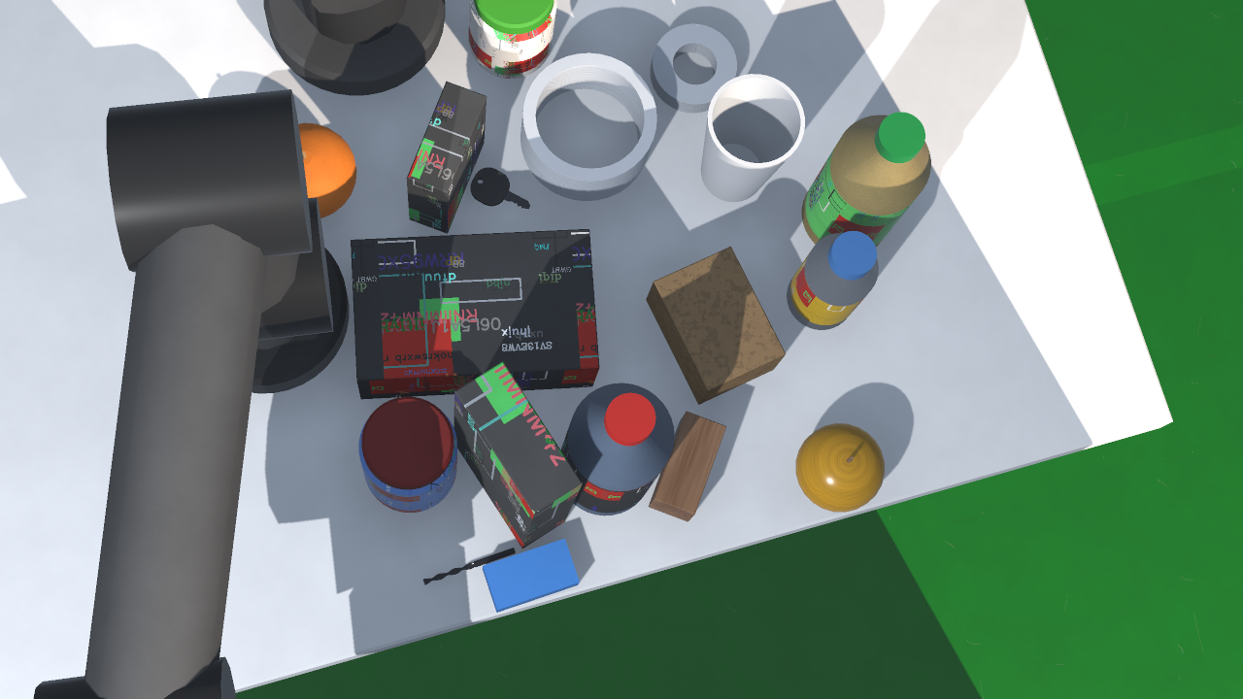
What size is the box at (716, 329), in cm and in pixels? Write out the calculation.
True size ≈ 8.8 cm
Opposite edges: (686, 267), (743, 383)
Apparent size = √((743 - 686)² + (383 - 267)²) = 129 px
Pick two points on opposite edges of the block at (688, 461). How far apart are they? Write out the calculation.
True size ≈ 7.0 cm
Opposite edges: (669, 515), (705, 418)
Apparent size = √((705 - 669)² + (515 - 418)²) = 103 px
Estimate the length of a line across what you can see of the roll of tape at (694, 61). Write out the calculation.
True size ≈ 6.6 cm
Opposite edges: (663, 101), (718, 32)
Apparent size = √((718 - 663)² + (101 - 32)²) = 88 px
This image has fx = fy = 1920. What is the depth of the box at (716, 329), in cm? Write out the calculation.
Depth = focal length × true size / apparent size = 1920 × 8.8 / 129 = 131.0 cm
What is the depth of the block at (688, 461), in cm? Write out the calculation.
Depth = focal length × true size / apparent size = 1920 × 7.0 / 103 = 130.5 cm
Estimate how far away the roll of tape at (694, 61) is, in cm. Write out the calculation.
Depth = focal length × true size / apparent size = 1920 × 6.6 / 88 = 144.0 cm
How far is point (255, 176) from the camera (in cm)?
98.3
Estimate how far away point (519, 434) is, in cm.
115.0
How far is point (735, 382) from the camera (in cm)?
132.6
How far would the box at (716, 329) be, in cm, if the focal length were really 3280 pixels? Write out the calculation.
Depth = focal length × true size / apparent size = 3280 × 8.8 / 129 = 223.8 cm
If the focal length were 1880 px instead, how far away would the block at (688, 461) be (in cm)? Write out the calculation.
Depth = focal length × true size / apparent size = 1880 × 7.0 / 103 = 127.8 cm
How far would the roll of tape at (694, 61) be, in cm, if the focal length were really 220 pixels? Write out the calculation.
Depth = focal length × true size / apparent size = 220 × 6.6 / 88 = 16.5 cm
